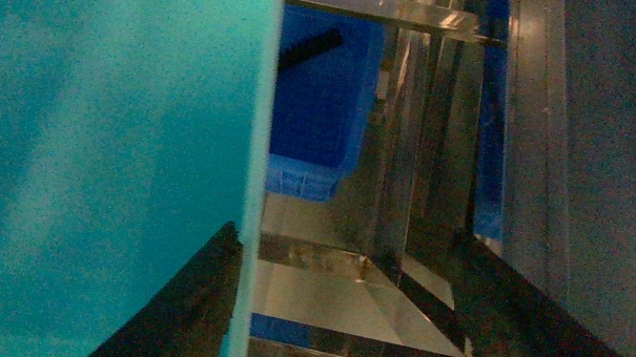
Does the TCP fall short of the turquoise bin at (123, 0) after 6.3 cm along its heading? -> yes
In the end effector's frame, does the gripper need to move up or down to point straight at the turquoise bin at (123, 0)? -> up
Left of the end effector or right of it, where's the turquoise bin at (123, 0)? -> left
